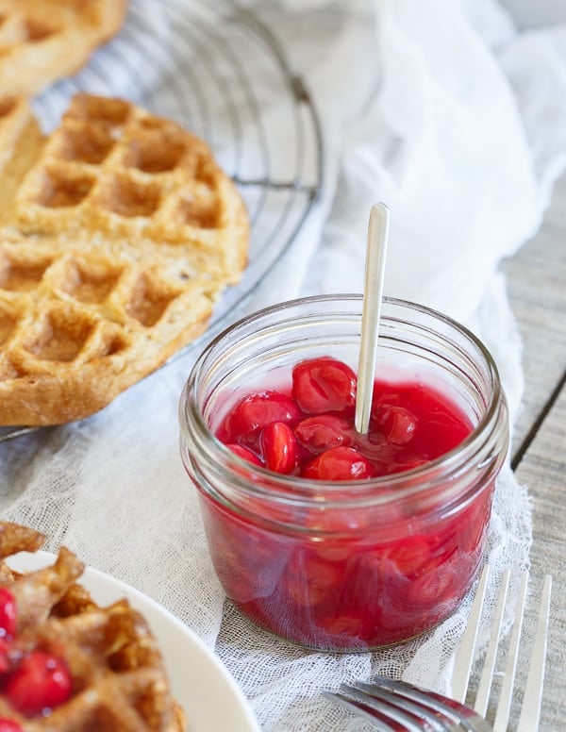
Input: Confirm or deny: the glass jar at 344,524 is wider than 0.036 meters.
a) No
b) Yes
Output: b
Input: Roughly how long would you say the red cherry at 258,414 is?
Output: 0.02 meters
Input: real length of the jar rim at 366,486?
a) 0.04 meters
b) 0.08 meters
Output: b
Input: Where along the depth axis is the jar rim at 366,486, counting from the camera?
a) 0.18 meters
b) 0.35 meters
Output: b
